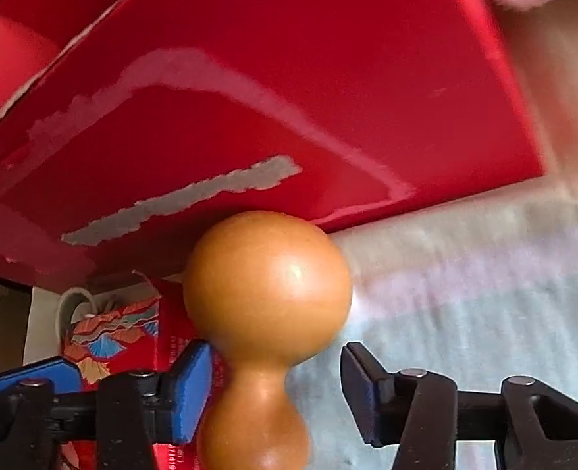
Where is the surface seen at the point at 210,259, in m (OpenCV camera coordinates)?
(-0.021, 0.007, 0.133)

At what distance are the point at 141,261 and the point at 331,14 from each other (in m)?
0.165

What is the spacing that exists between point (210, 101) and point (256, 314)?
56 millimetres

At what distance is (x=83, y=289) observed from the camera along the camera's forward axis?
0.250m

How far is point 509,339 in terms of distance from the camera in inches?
5.63

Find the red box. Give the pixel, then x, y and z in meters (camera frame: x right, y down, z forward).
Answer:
[279, 67], at (-0.002, -0.038, 0.107)

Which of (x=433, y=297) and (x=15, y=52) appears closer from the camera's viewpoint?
(x=433, y=297)

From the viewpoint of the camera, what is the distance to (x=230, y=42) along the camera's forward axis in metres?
0.099

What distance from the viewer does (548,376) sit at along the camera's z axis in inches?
5.20

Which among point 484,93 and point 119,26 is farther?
point 484,93

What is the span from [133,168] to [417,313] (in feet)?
0.349

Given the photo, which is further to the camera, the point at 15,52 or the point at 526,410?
the point at 15,52

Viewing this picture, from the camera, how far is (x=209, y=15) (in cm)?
9.1

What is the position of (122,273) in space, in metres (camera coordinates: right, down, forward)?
(-0.086, 0.020, 0.243)

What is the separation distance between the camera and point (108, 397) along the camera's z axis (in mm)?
82

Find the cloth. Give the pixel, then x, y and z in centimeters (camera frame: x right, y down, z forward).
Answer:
(575, 330), at (8.8, 3.0, 13.1)

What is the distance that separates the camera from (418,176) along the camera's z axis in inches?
6.01

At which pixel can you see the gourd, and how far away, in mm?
(267, 304), 126 mm

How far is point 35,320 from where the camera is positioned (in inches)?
13.89

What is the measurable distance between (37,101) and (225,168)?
2.35 inches
